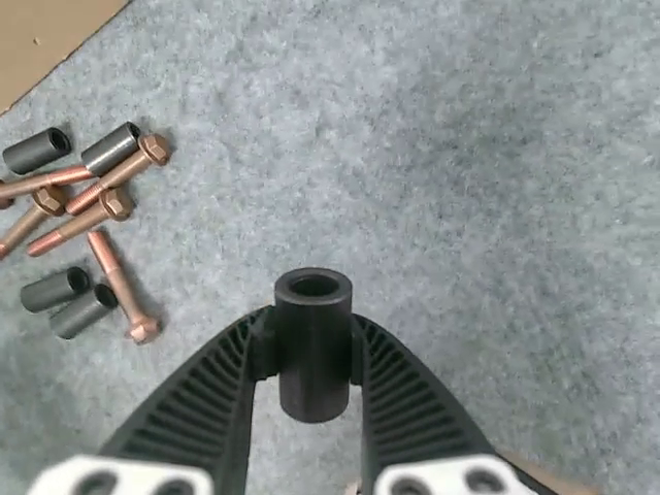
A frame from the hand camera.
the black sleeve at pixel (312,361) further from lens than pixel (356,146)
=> no
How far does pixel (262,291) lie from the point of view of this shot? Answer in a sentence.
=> Pixel (262,291) sits about 26.3 cm away.
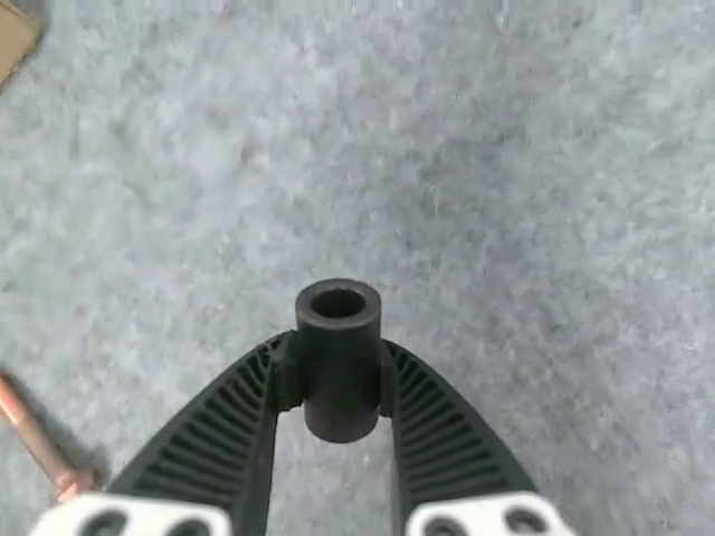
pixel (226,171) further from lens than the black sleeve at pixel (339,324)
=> yes
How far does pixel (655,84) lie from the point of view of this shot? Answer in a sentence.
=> Pixel (655,84) sits about 19.8 cm away.
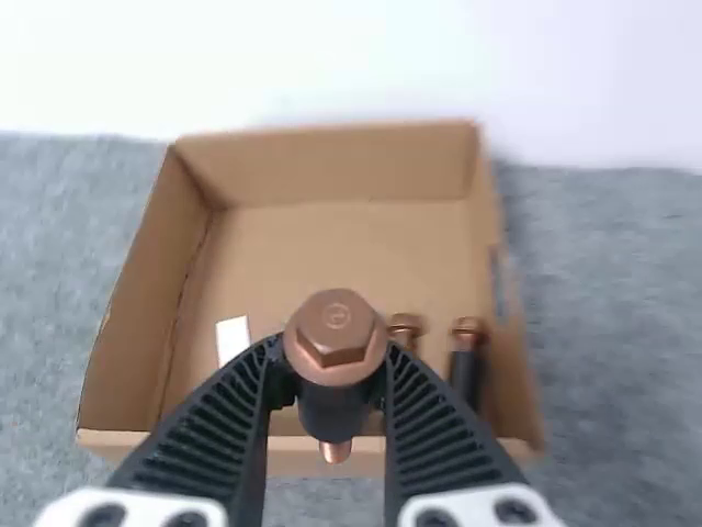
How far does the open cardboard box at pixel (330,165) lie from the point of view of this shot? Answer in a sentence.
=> The open cardboard box at pixel (330,165) sits about 33.5 cm away.
